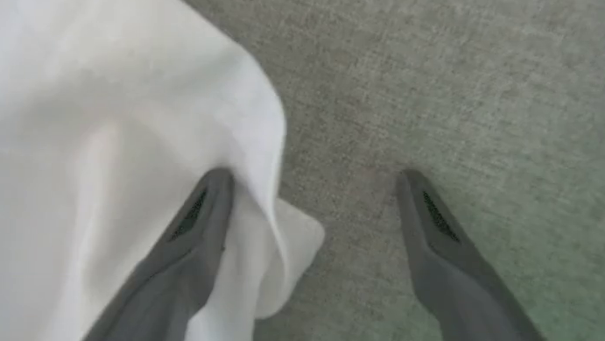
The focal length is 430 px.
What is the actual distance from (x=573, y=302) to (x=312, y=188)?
2.53 inches

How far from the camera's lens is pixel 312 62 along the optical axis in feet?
0.349

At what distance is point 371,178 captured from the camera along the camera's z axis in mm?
106

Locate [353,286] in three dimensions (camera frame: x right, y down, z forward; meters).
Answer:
(0.012, 0.028, 0.110)

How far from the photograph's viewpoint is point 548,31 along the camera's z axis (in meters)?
0.092

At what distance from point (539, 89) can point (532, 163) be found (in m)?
0.017

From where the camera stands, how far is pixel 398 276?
106 mm

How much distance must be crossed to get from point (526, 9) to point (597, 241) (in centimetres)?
5.4

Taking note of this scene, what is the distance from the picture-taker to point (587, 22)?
0.089 m

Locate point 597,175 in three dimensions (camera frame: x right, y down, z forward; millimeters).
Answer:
(64, 1, 92)

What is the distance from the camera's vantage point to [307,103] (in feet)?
0.352

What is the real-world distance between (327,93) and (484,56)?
0.038 metres

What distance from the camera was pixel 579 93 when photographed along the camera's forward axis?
0.091 meters

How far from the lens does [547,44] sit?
0.092 metres

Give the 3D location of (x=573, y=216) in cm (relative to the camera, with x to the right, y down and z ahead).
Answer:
(6.0, 1.0, 9.5)

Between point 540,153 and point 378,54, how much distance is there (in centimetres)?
4.3

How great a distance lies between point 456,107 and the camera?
99mm

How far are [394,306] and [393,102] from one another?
4.9cm
